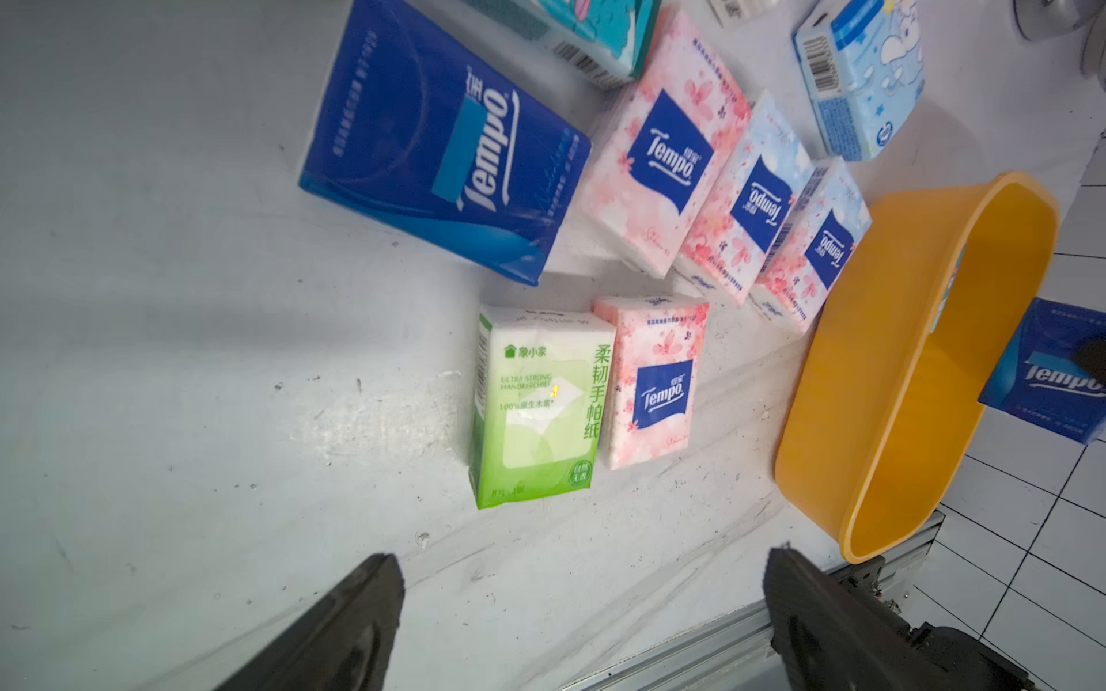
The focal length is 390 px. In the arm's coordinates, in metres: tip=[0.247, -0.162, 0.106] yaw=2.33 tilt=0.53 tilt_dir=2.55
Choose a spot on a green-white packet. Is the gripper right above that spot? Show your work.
Green-white packet: at (543, 370)
Going straight down, the gripper lands at: (484, 436)
Error right in the picture ≈ 0.023 m
Error up in the picture ≈ 0.021 m
Picture right, in the arm's axes = (cos(yaw), sin(yaw)) = (cos(2.33), sin(2.33)) = (-0.688, 0.725)
Picture up, in the arm's axes = (-sin(yaw), cos(yaw)) = (-0.725, -0.688)
Move = error right × picture right + error up × picture up = 0.023 × (-0.688, 0.725) + 0.021 × (-0.725, -0.688) = (-0.031, 0.002) m
Goal = tip + move = (0.247, -0.162) + (-0.031, 0.002) = (0.216, -0.160) m
Length of the move = √((-0.031)² + 0.002²) = 0.031 m
Lined up (within 0.02 m)? 0.031 ≥ 0.02, so no
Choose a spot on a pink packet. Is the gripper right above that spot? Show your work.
Pink packet: at (674, 121)
Going straight down, the gripper lands at: (484, 436)
Error right in the picture ≈ 0.074 m
Error up in the picture ≈ 0.101 m
Picture right, in the arm's axes = (cos(yaw), sin(yaw)) = (cos(2.33), sin(2.33)) = (-0.688, 0.725)
Picture up, in the arm's axes = (-sin(yaw), cos(yaw)) = (-0.725, -0.688)
Move = error right × picture right + error up × picture up = 0.074 × (-0.688, 0.725) + 0.101 × (-0.725, -0.688) = (-0.124, -0.016) m
Goal = tip + move = (0.247, -0.162) + (-0.124, -0.016) = (0.123, -0.178) m
Length of the move = √((-0.124)² + (-0.016)²) = 0.125 m
Lined up (within 0.02 m)? 0.125 ≥ 0.02, so no
